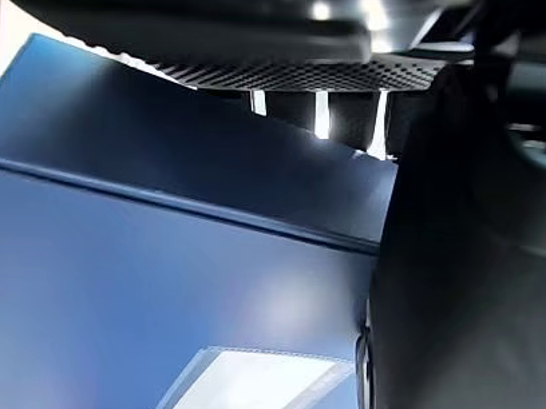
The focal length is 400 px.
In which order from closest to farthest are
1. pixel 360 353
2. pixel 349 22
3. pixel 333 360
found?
1. pixel 349 22
2. pixel 360 353
3. pixel 333 360

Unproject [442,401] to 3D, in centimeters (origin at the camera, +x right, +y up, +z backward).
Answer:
(2.7, -3.1, -6.0)

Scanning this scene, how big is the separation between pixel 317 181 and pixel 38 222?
0.190 feet

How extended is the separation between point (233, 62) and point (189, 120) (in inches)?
1.00

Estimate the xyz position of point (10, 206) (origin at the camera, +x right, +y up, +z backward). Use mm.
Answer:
(-50, 0, -84)

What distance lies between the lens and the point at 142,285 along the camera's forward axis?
102 mm

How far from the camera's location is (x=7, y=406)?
0.520 ft

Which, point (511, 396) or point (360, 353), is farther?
point (360, 353)

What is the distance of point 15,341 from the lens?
123 millimetres

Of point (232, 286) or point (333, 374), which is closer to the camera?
point (232, 286)

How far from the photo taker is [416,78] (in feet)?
0.254

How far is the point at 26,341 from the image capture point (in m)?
0.123

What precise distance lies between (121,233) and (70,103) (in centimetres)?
2.8

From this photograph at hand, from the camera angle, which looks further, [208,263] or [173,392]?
[173,392]

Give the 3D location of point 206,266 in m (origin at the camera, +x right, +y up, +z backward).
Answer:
(-0.015, -0.014, -0.096)

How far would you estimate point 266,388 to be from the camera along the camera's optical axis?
14.4 cm

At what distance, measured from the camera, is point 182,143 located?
8.8 centimetres

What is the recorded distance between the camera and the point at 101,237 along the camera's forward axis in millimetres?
89

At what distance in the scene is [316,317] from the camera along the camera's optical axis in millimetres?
110

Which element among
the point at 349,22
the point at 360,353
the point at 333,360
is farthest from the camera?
the point at 333,360

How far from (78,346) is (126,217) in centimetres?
6.8

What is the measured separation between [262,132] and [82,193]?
0.039 meters

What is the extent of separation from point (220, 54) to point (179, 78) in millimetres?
27
